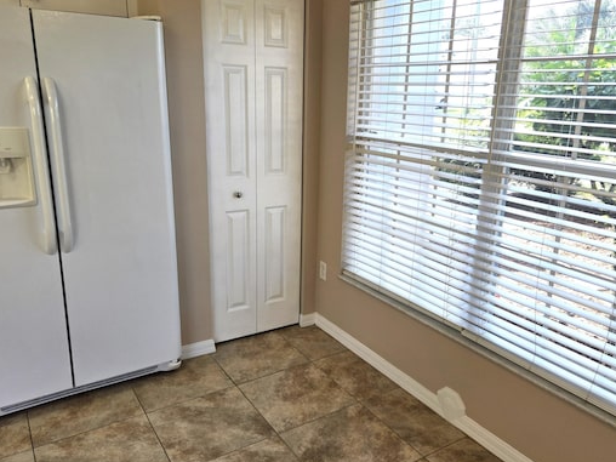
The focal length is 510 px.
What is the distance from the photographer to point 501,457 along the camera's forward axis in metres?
2.09

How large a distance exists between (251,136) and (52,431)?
1733mm

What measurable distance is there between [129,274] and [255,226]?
2.67 ft

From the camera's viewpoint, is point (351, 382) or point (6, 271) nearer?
point (6, 271)

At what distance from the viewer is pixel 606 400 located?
169cm

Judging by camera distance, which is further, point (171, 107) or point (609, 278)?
point (171, 107)

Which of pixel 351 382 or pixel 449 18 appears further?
pixel 351 382

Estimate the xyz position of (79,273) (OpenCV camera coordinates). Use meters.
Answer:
(-1.03, 0.19, 2.33)

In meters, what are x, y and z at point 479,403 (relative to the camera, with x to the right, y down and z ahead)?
(0.75, 0.75, 2.18)

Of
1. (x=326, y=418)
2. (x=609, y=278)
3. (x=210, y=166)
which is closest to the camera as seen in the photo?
(x=609, y=278)

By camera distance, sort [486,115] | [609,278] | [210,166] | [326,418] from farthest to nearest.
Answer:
[210,166] → [326,418] → [486,115] → [609,278]

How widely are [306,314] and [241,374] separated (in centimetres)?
70

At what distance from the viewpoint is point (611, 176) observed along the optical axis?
161 cm

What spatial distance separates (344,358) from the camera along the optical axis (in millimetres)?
2922

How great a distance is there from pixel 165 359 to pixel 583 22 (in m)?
2.35

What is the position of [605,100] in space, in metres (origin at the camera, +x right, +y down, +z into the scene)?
(0.95, -0.42, 1.60)

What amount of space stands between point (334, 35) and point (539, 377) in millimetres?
2007

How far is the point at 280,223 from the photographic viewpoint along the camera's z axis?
3.09 metres

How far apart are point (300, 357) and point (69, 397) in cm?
120

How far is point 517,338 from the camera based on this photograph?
199 centimetres

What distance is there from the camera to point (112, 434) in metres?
2.24

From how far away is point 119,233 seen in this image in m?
2.38

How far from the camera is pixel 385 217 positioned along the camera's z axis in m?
2.62
